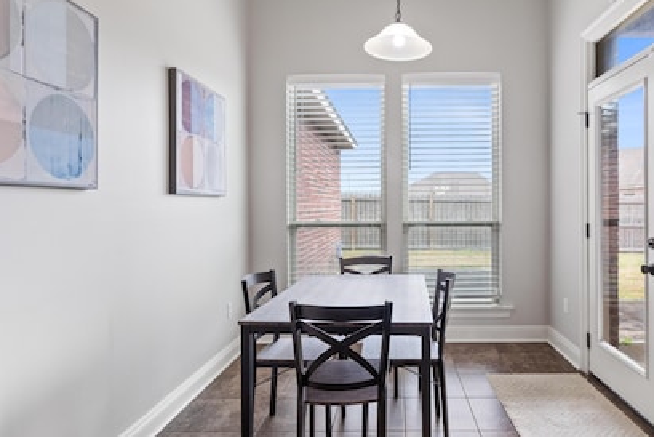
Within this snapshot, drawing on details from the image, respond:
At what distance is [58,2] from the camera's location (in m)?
2.08

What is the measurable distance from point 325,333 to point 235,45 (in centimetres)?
301

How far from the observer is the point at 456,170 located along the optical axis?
4.40 meters

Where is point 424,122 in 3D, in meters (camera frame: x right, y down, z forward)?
(0.89, -0.87, 4.42)

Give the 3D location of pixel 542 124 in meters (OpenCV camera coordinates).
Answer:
(1.94, -0.85, 4.23)

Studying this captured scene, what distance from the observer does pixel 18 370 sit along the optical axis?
76.5 inches

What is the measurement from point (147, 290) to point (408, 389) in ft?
5.67

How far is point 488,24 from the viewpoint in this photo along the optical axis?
4260 mm

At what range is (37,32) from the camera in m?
1.96

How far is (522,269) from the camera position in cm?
431

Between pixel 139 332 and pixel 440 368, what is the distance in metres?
1.58

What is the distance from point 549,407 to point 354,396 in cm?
157

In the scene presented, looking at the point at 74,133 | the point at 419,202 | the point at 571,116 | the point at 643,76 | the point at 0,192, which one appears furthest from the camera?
the point at 419,202

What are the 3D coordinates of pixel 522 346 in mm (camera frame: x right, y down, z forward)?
(1694, 1107, 4167)

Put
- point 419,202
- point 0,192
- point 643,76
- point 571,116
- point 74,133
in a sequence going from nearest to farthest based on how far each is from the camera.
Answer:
point 0,192 → point 74,133 → point 643,76 → point 571,116 → point 419,202

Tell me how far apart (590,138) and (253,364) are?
2764 mm

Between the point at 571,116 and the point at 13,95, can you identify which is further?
the point at 571,116

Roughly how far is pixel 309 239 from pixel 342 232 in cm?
31

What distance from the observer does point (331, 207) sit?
4.58m

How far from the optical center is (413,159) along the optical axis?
4458mm

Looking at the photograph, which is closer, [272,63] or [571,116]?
[571,116]

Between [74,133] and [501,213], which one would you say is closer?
[74,133]

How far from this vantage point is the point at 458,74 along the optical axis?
4.31 meters
